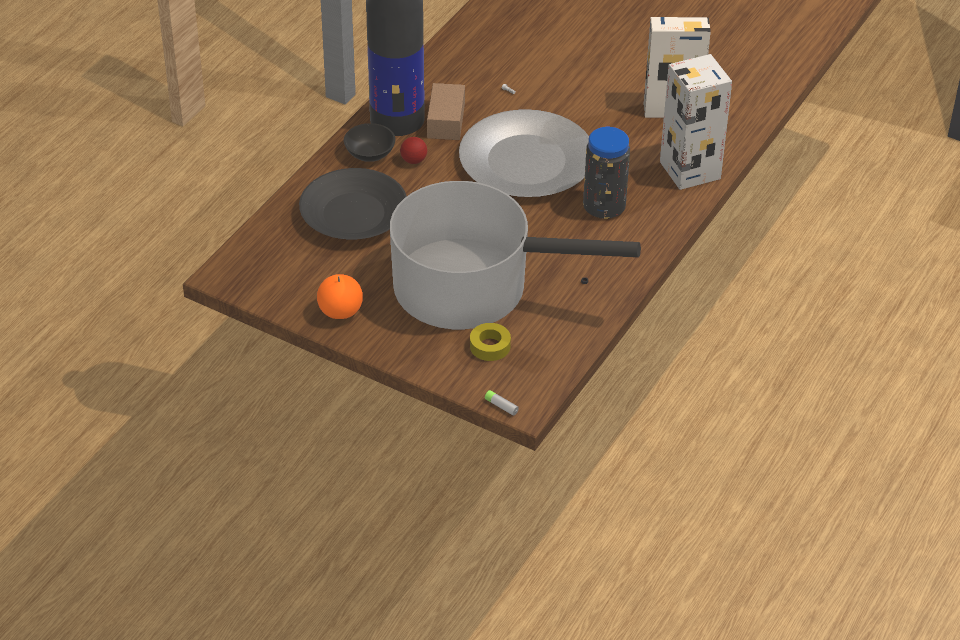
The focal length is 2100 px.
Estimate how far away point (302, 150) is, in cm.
455.1
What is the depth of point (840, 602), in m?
3.683
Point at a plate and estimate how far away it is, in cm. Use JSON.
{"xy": [525, 152], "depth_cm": 332.6}
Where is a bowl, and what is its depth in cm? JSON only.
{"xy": [369, 141], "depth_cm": 333.9}
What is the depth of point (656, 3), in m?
3.621
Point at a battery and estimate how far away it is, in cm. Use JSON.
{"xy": [501, 402], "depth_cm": 292.4}
